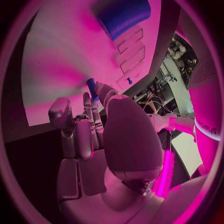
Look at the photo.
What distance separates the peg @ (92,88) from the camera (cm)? I'd say 12.0 centimeters.
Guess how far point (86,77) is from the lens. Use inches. The camera is 4.8 inches from point (86,77).
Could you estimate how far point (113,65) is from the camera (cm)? The depth is 13.5 centimeters.
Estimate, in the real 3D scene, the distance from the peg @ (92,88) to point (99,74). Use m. Just about 0.038 meters.
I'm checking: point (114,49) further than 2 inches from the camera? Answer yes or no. yes
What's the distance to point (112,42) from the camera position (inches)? About 3.2 inches.
